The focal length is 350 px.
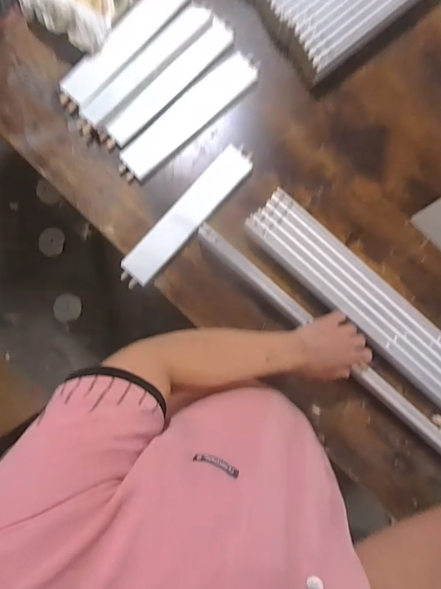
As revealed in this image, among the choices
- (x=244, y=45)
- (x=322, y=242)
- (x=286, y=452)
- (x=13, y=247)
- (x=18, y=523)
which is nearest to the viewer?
(x=18, y=523)

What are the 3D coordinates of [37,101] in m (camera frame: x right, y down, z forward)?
(-0.335, -0.354, 0.635)

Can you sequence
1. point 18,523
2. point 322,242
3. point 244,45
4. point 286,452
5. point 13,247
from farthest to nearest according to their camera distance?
point 13,247 → point 244,45 → point 322,242 → point 286,452 → point 18,523

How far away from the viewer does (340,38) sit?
596 millimetres

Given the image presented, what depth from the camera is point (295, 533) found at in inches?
10.53

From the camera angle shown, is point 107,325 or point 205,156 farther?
point 107,325

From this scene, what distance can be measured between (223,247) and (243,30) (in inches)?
16.45

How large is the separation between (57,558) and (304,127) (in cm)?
67.1

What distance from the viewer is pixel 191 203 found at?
0.612m

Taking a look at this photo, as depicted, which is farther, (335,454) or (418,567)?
(335,454)

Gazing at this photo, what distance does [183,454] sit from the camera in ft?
0.899

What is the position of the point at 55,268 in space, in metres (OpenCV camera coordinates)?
(-0.726, -0.112, 1.522)

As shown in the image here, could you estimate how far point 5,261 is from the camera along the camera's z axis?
5.083 ft

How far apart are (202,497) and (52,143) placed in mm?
638

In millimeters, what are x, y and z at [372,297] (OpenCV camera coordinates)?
(254, 5, 579)

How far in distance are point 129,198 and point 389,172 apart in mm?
481

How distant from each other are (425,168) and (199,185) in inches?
16.29

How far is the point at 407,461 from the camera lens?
611mm

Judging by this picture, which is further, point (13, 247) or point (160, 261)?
point (13, 247)

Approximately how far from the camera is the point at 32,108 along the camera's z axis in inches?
24.99

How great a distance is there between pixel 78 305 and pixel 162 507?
1405mm

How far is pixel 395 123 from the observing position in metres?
0.651

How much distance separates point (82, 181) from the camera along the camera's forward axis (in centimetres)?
62.5
